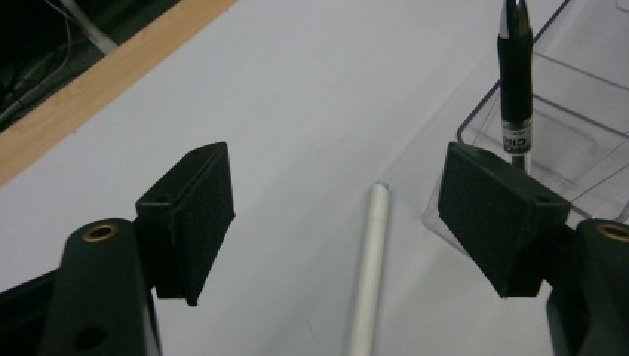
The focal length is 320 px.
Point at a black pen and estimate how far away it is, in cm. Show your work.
Pixel: (516, 33)
Endpoints: (500, 86), (531, 86)
Size in the image = 531 - 500 = 31 px
Actual size ≈ 1.2 cm
Depth = focal length · actual size / size in the image = 320 · 1.2 / 31 = 12.4 cm
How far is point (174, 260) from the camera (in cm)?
7.4
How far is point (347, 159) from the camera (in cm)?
25.1
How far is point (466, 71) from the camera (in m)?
0.270
